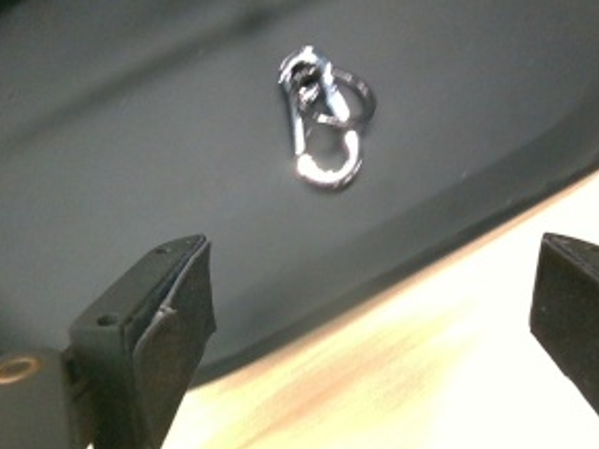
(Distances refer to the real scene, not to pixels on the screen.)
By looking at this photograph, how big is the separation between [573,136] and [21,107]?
0.661 ft

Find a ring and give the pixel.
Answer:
(325,119)

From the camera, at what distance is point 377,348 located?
0.15 meters

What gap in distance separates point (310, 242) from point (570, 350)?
92 millimetres

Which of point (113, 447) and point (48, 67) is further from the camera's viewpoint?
point (48, 67)

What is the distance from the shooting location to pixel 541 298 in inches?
3.60

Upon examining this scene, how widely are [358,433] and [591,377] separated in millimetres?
93

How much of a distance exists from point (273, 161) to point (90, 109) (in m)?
0.07

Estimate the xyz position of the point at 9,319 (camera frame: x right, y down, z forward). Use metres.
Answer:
(-0.095, 0.031, 0.152)

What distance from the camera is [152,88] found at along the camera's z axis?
164mm

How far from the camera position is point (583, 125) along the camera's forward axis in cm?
16.9

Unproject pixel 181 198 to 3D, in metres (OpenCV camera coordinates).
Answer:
(-0.040, -0.009, 0.159)

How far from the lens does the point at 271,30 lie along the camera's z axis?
0.553 ft

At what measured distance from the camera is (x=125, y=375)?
0.07 meters

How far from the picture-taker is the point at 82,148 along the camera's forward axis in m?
0.16

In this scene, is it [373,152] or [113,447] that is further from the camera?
[373,152]

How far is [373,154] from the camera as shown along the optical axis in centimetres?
16.4

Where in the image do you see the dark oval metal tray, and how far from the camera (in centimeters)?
(44, 181), 15.9 centimeters
